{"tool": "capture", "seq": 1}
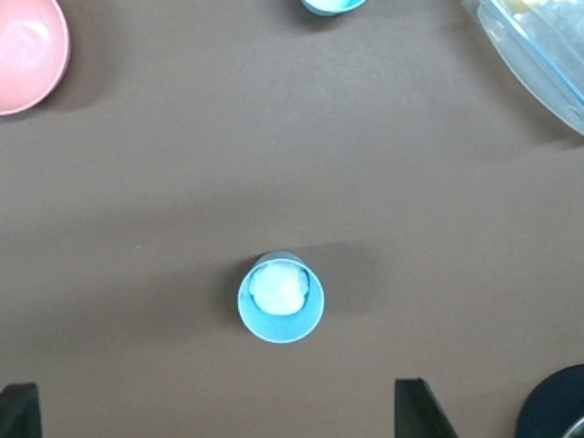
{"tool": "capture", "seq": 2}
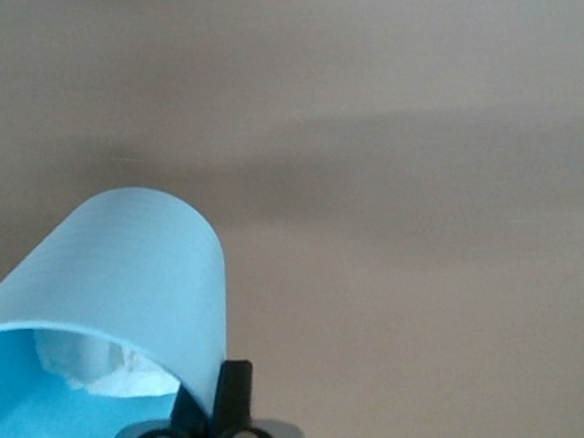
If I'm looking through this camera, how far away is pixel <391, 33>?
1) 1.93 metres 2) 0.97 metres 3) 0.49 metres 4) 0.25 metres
4
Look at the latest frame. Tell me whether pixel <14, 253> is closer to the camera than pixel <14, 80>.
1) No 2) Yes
1
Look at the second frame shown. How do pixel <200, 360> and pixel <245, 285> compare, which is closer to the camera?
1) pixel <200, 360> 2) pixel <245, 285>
1
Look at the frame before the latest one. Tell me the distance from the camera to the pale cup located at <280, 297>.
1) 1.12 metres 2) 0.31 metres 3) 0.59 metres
3
